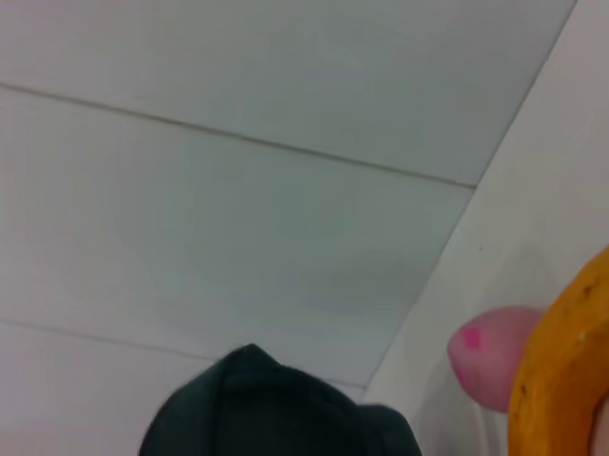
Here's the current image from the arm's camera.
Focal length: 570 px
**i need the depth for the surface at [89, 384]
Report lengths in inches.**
32.8

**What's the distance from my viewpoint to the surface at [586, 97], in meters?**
0.361

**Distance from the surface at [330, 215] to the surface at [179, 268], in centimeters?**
18.7

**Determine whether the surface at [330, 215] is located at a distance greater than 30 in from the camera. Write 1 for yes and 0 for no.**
0

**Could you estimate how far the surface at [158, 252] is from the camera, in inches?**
24.4

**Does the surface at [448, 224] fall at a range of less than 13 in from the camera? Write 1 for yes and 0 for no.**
0

